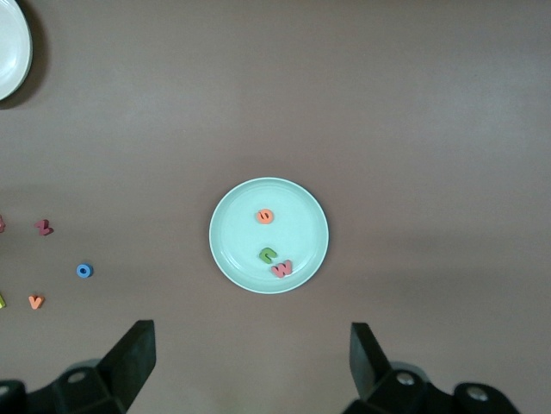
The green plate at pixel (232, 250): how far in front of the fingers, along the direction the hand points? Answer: Approx. 41.0 cm.
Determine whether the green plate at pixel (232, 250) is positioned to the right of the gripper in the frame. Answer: nope
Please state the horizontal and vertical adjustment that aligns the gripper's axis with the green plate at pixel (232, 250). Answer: Left by 6.4 cm and down by 6.1 cm.
